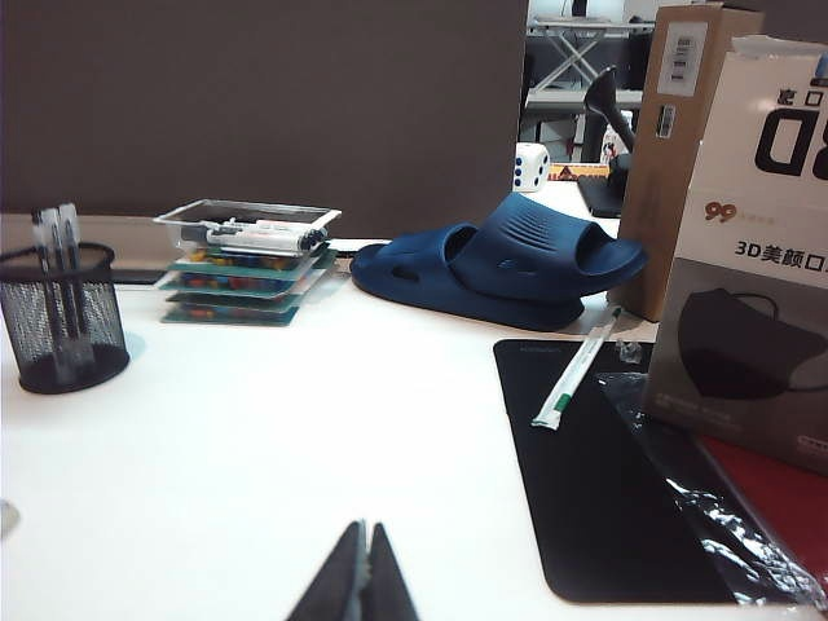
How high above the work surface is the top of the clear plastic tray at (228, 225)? 0.083 meters
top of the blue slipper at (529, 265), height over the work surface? 0.104 meters
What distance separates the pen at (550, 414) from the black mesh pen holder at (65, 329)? 0.375 meters
